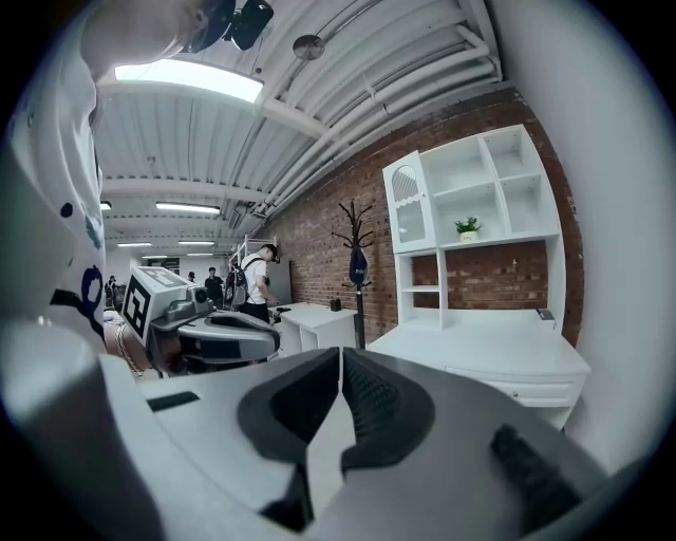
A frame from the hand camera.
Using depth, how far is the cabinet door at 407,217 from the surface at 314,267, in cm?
Roughly 160.4 cm.
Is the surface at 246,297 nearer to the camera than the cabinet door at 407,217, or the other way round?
The cabinet door at 407,217 is in front.
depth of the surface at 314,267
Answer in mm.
I'd estimate 2324 mm.
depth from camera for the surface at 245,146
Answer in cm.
166.3 cm, roughly.
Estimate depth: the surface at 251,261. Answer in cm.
Estimated at 164.8 cm.
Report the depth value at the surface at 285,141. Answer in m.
Its depth is about 1.743 m.
